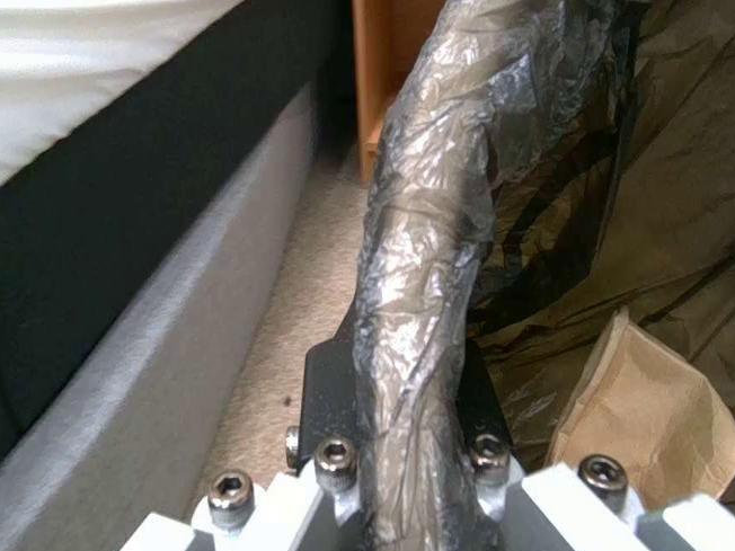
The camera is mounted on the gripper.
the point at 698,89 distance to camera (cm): 20.5
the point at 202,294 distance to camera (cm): 53.0
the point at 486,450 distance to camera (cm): 10.6
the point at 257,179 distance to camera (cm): 67.4
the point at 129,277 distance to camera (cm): 45.0
